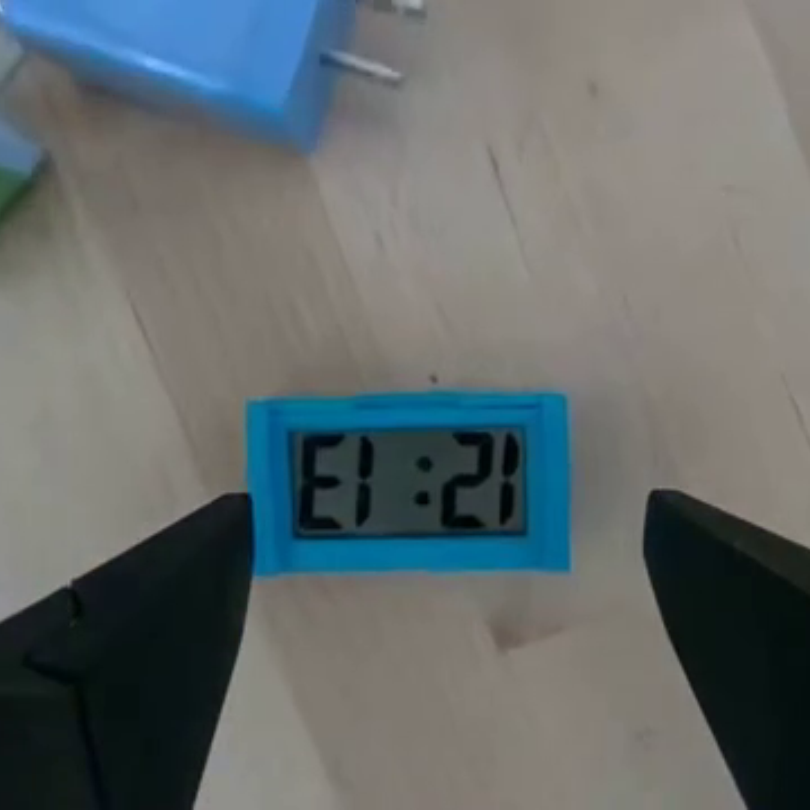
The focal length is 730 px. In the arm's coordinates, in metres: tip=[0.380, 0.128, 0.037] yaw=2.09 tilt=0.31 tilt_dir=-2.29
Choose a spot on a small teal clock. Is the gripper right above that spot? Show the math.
Small teal clock: at (412, 482)
Going straight down, the gripper lands at: (460, 483)
Gap right in the image: about -0.009 m
Gap up in the image: about 0.000 m
Image right, in the arm's axes = (cos(yaw), sin(yaw)) = (cos(2.09), sin(2.09)) = (-0.496, 0.868)
Image up, in the arm's axes = (-sin(yaw), cos(yaw)) = (-0.868, -0.496)
Move = gap right * image right + gap up * image up = -0.009 * (-0.496, 0.868) + 0.000 * (-0.868, -0.496) = (0.004, -0.008) m
Target = tip + move = (0.380, 0.128) + (0.004, -0.008) = (0.384, 0.120) m
Length of the move = sqrt(0.004^2 + (-0.008)^2) = 0.009 m
Lined up (within 0.02 m)? 0.009 < 0.02, so yes
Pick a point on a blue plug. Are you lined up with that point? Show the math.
Blue plug: at (214, 48)
Going straight down, the gripper lands at: (460, 483)
Gap right in the image: about -0.044 m
Gap up in the image: about 0.079 m
Image right, in the arm's axes = (cos(yaw), sin(yaw)) = (cos(2.09), sin(2.09)) = (-0.496, 0.868)
Image up, in the arm's axes = (-sin(yaw), cos(yaw)) = (-0.868, -0.496)
Move = gap right * image right + gap up * image up = -0.044 * (-0.496, 0.868) + 0.079 * (-0.868, -0.496) = (-0.047, -0.077) m
Target = tip + move = (0.380, 0.128) + (-0.047, -0.077) = (0.333, 0.051) m
Length of the move = sqrt((-0.047)^2 + (-0.077)^2) = 0.090 m
Lined up (within 0.02 m)? 0.090 >= 0.02, so no
